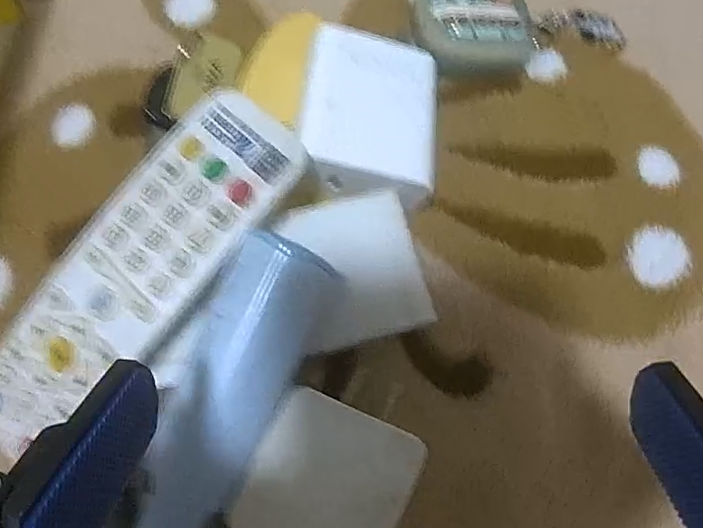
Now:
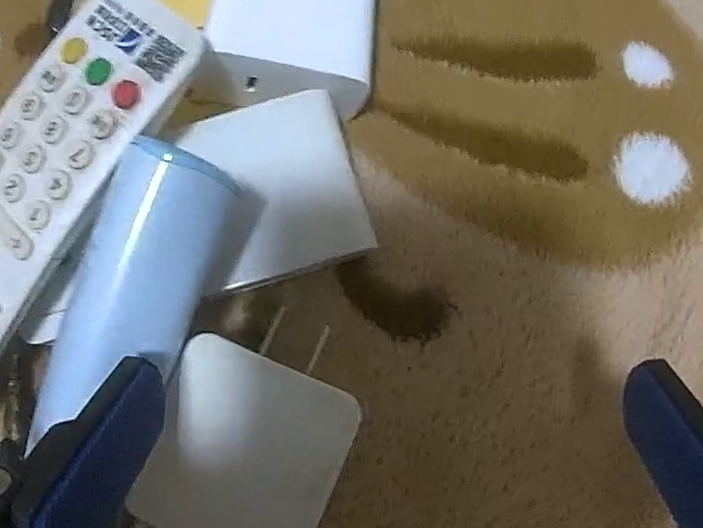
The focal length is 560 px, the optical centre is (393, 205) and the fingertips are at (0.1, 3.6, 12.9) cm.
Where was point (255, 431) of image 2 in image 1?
[339, 464]
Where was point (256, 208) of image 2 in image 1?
[341, 288]
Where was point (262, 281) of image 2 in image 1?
[346, 346]
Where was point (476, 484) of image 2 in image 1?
[512, 515]
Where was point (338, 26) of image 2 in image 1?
[406, 137]
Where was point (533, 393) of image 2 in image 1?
[559, 443]
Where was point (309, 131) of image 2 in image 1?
[383, 226]
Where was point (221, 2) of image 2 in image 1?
[310, 113]
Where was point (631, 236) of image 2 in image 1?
[640, 314]
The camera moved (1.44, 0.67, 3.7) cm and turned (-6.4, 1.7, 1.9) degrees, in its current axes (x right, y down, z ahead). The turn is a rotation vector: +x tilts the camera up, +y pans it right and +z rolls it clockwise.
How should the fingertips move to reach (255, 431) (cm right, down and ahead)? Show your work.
Same point in image 1: (339, 464)
Lens distortion: too large to triangulate
Depth ≈ 11.8 cm
Right of the camera ≈ -3.2 cm
Down from the camera ≈ 5.2 cm
Offset = (right, down, depth) - fingertips = (-3.2, 5.2, 11.8) - (0.1, 3.6, 12.9) = (-3.3, 1.6, -1.1) cm
Would closing now pinch that exact spot? maybe
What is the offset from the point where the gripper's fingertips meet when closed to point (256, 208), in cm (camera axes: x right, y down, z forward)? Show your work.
Same point in image 1: (341, 288)
Lens distortion: small
Without the rotation = (341, 288) rotated by (6.4, -1.7, -1.9) degrees = (327, 227)
Disparity in x = 327 - 256 = 71 px
Pixels from centre = 327 - 393 = -66 px
Depth = (focal length · move right - pixels from centre · move ahead) / disparity = (560 · 1.44 - (-66) · 3.7) / 71 = (806.4 - (-244.2)) / 71 = 1050.6 / 71 = 14.8 cm
Right of the camera = (x - centre x) · depth / focal length = (256 - 393) · 14.8 / 560 = -3.6 cm
Down from the camera = (y - centre y) · depth / focal length = (208 - 205) · 14.8 / 560 = 0.1 cm
Offset = (right, down, depth) - fingertips = (-3.6, 0.1, 14.8) - (0.1, 3.6, 12.9) = (-3.7, -3.5, 1.9) cm
Would closing now pinch that exact spot? no
